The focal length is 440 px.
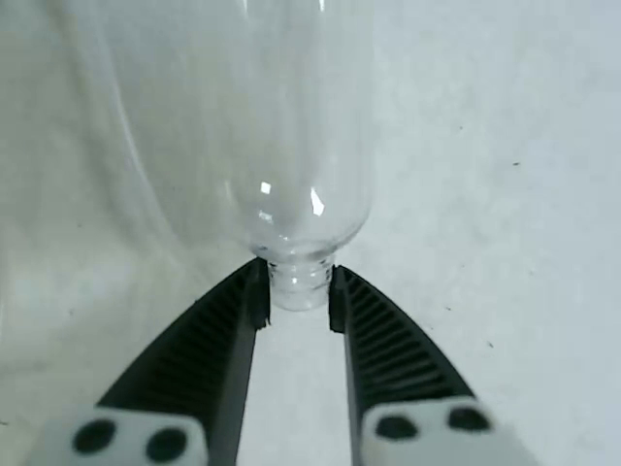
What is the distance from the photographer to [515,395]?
0.597 feet

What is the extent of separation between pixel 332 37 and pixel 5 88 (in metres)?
0.09

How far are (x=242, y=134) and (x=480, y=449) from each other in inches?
4.01

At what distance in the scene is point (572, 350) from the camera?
18.5 centimetres

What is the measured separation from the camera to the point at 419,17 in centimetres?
13.7

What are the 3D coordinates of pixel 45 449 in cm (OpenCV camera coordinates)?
(-4.4, 3.5, 7.0)

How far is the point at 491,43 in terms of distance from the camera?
146 millimetres

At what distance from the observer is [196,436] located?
2.93 inches

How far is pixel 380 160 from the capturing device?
0.473 ft

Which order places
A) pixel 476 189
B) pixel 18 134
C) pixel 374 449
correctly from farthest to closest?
pixel 476 189 > pixel 18 134 > pixel 374 449

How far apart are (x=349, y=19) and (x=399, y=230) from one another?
0.225 ft

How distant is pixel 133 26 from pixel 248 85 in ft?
0.11

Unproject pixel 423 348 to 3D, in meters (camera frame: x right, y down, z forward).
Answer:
(0.024, 0.026, 0.101)

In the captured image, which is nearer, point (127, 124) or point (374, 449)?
point (374, 449)

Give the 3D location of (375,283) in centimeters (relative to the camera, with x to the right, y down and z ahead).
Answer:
(1.9, 1.8, 15.4)

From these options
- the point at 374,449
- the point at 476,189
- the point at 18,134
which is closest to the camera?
the point at 374,449

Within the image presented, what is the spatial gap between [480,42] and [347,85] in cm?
4.8

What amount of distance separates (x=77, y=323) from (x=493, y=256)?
0.470 ft

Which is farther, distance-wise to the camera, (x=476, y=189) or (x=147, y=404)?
(x=476, y=189)

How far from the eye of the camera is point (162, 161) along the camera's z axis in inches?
5.06

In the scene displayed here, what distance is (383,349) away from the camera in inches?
4.01

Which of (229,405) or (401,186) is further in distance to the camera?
(401,186)

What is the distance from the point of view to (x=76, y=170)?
124mm
